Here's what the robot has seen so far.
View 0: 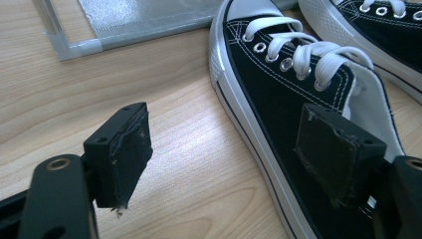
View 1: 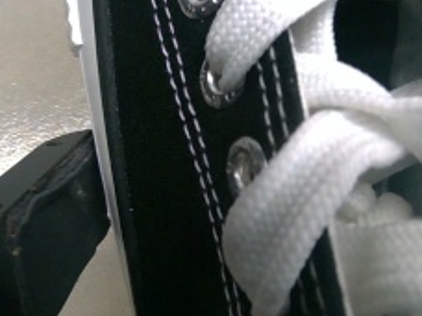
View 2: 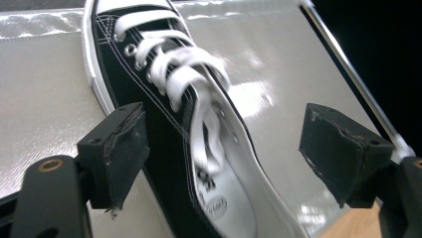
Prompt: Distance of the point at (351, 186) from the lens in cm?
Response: 7.4

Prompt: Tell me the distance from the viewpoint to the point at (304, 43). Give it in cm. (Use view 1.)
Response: 6.3

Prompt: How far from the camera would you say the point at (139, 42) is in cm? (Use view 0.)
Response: 20.9

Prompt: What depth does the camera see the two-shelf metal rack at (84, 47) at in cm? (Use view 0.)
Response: 18.4

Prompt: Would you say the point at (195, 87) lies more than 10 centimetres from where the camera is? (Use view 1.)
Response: nope

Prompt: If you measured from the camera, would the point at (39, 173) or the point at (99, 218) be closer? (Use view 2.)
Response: point at (39, 173)

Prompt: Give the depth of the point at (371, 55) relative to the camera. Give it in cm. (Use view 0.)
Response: 24.3

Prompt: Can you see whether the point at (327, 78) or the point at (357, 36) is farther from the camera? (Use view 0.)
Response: point at (357, 36)

